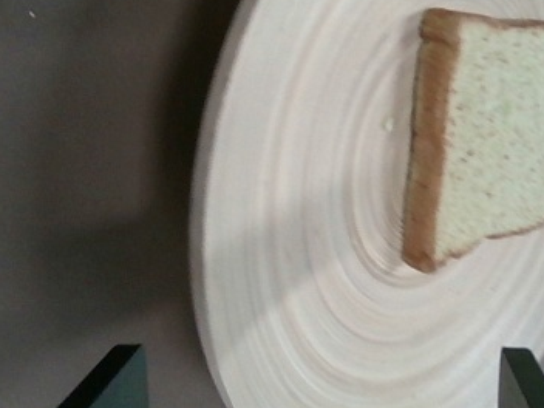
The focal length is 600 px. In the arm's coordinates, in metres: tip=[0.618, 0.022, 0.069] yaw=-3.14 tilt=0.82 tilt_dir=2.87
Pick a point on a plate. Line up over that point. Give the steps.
Plate: pixel (323, 243)
Going straight down, the gripper lands at: (236, 327)
Offset right in the image ≈ 0.056 m
Offset up in the image ≈ 0.005 m
Image right, in the arm's axes = (cos(yaw), sin(yaw)) = (cos(-3.14), sin(-3.14)) = (-1.000, -0.002)
Image up, in the arm's axes = (-sin(yaw), cos(yaw)) = (0.002, -1.000)
Move = offset right * image right + offset up * image up = 0.056 * (-1.000, -0.002) + 0.005 * (0.002, -1.000) = (-0.056, -0.005) m
Goal = tip + move = (0.618, 0.022) + (-0.056, -0.005) = (0.562, 0.017) m
Length of the move = sqrt((-0.056)^2 + (-0.005)^2) = 0.056 m
Lined up before moving (within 0.02 m)? 0.056 >= 0.02, so no
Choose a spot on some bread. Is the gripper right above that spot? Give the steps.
Bread: pixel (510, 150)
Going straight down, the gripper lands at: (236, 327)
Offset right in the image ≈ 0.163 m
Offset up in the image ≈ 0.025 m
Image right, in the arm's axes = (cos(yaw), sin(yaw)) = (cos(-3.14), sin(-3.14)) = (-1.000, -0.002)
Image up, in the arm's axes = (-sin(yaw), cos(yaw)) = (0.002, -1.000)
Move = offset right * image right + offset up * image up = 0.163 * (-1.000, -0.002) + 0.025 * (0.002, -1.000) = (-0.163, -0.025) m
Goal = tip + move = (0.618, 0.022) + (-0.163, -0.025) = (0.455, -0.003) m
Length of the move = sqrt((-0.163)^2 + (-0.025)^2) = 0.165 m
Lined up (within 0.02 m)? 0.165 >= 0.02, so no
